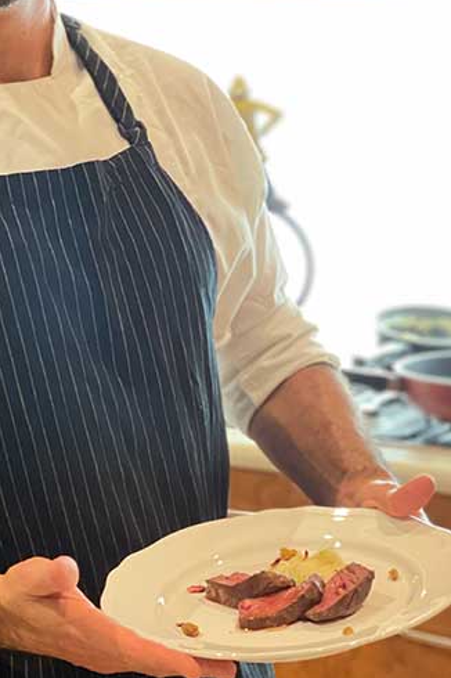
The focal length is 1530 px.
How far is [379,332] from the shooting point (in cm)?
265

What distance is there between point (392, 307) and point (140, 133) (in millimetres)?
1185

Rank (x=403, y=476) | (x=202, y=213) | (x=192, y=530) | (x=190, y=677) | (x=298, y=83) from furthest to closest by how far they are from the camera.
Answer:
1. (x=298, y=83)
2. (x=403, y=476)
3. (x=202, y=213)
4. (x=192, y=530)
5. (x=190, y=677)

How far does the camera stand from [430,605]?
1.24 m

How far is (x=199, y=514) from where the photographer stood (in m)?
1.58

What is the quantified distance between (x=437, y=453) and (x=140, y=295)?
2.77ft

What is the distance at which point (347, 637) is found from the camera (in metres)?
1.21

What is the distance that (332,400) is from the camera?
170 cm

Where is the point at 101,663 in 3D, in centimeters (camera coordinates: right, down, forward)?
(-10, 25, 120)

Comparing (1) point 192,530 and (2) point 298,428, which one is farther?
(2) point 298,428

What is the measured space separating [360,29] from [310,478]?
1394mm

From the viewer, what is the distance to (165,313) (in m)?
1.55

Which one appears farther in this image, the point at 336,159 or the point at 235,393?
the point at 336,159

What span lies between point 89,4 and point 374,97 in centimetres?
60

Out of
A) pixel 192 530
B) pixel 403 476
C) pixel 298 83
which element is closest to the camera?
pixel 192 530

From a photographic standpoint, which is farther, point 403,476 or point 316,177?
point 316,177

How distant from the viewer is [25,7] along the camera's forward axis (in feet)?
5.02

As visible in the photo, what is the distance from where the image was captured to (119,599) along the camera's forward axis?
1.27 metres

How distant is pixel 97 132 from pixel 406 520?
53 cm

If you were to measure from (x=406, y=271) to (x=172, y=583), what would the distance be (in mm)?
1637

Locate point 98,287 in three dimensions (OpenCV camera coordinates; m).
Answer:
(-0.13, -0.05, 1.52)

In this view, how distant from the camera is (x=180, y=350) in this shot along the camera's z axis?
1.56m

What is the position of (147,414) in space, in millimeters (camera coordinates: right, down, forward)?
(-78, 75, 1525)
